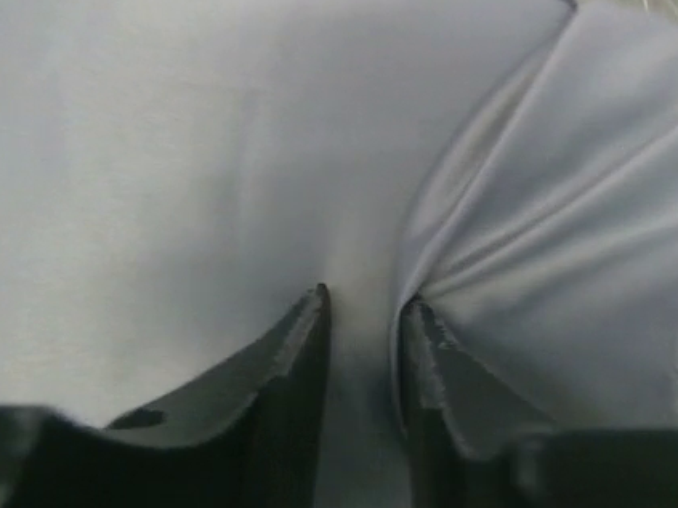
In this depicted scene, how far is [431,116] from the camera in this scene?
0.18 meters

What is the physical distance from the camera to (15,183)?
188 millimetres

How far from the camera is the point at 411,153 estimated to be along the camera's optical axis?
0.578 ft

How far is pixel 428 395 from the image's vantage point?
0.290ft

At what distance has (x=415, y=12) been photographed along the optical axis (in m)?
0.20

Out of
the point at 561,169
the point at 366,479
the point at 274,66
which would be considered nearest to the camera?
the point at 366,479

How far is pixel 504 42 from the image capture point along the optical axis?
18.7 cm

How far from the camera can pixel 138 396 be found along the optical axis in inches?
6.28

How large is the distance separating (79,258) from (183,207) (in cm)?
3.0

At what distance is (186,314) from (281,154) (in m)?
0.05

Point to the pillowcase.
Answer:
(119, 132)

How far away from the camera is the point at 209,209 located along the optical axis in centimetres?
17.8

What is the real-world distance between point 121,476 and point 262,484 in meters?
0.04

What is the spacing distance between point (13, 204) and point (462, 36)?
14.1cm

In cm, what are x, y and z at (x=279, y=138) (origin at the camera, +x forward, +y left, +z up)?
(18.4, 1.7, 3.4)

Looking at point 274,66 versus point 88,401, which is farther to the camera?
point 274,66

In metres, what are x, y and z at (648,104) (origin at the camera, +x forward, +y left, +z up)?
(0.171, -0.089, 0.043)

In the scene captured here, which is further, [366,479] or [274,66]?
[274,66]
